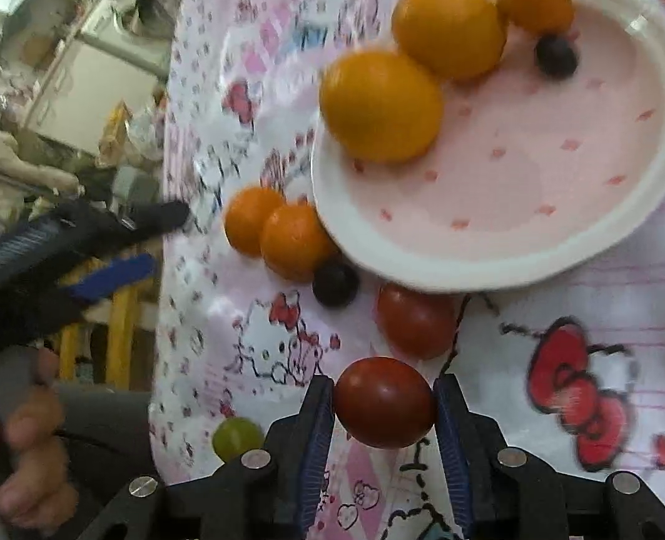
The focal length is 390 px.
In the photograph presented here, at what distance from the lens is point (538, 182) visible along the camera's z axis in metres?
0.149

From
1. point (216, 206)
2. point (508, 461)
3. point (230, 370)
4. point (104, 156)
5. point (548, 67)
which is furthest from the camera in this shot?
point (104, 156)

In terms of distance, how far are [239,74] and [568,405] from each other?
33.2 centimetres

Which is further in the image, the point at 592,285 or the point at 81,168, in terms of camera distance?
the point at 81,168

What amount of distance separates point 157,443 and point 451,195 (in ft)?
0.937

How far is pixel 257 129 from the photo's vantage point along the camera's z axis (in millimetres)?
279

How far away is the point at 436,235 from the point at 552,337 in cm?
6.9

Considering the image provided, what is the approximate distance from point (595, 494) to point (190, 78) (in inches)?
19.69

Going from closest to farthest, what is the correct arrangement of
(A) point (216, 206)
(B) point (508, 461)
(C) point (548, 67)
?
(B) point (508, 461), (C) point (548, 67), (A) point (216, 206)

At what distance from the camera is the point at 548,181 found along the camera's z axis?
14.5cm

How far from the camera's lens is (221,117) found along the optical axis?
29.5 centimetres

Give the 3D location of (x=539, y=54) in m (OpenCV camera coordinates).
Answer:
(0.099, -0.111, 0.151)

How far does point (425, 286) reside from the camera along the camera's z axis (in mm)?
141

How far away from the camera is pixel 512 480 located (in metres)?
0.064

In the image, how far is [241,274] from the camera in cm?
25.2

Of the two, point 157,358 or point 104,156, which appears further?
point 104,156

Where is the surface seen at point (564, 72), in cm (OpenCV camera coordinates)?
(11.0, -10.1, 14.8)

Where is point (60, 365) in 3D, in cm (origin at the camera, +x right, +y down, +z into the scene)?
(-107.9, 34.7, 120.1)

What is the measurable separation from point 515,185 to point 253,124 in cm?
20.6

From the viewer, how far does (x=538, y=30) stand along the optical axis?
144 millimetres

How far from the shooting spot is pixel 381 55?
169 mm

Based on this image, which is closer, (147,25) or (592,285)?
(592,285)

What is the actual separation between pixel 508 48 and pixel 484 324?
153 millimetres
